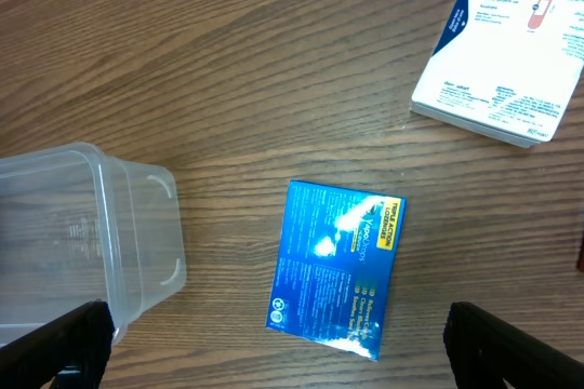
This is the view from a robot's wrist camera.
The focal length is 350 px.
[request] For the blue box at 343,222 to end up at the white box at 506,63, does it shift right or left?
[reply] right
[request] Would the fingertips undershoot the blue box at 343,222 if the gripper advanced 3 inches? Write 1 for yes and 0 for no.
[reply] 1
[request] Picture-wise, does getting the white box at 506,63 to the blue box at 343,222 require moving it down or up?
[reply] down
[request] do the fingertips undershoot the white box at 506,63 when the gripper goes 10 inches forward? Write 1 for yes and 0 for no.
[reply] 0
